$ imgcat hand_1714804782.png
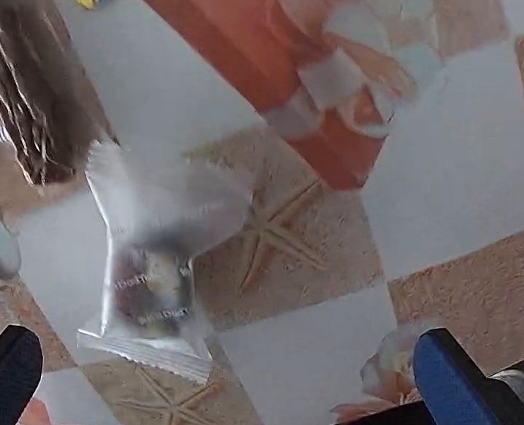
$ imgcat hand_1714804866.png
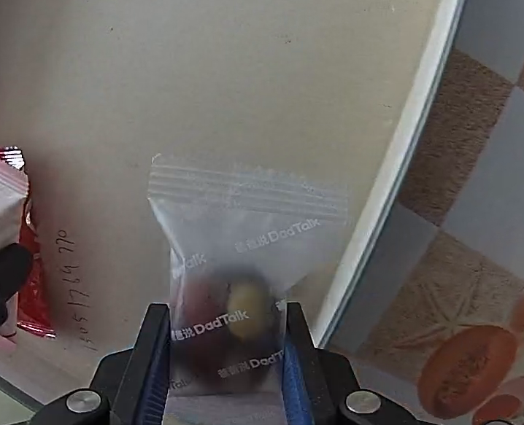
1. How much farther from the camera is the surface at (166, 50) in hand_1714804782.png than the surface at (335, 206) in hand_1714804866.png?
2.6 centimeters
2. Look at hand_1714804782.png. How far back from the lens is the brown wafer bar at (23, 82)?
14.1 centimeters
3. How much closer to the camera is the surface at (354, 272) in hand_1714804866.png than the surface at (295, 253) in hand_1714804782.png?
3.5 centimeters
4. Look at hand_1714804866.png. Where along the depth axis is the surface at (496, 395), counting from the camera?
17.1 centimeters
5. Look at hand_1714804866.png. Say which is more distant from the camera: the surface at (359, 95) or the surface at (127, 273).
the surface at (127, 273)
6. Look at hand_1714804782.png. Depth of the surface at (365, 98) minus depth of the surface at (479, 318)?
-4.0 centimeters
